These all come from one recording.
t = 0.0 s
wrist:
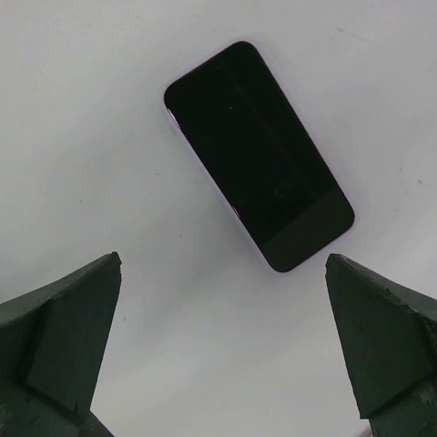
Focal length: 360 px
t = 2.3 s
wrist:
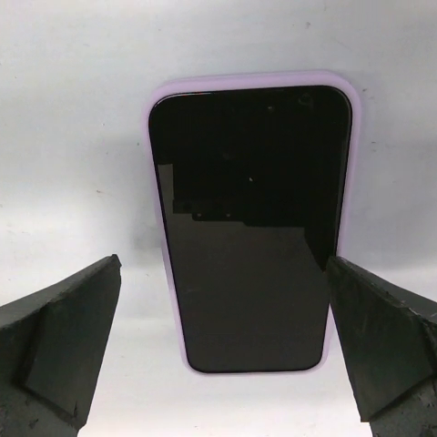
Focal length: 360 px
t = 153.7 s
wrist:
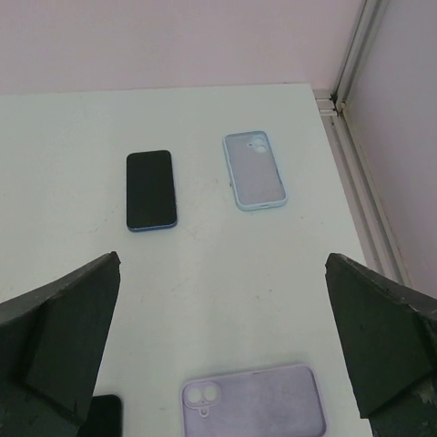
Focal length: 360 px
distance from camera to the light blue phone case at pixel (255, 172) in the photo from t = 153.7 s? 55.4 centimetres.
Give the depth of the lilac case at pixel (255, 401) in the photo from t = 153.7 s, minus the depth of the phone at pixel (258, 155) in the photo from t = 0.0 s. 13.9 centimetres.
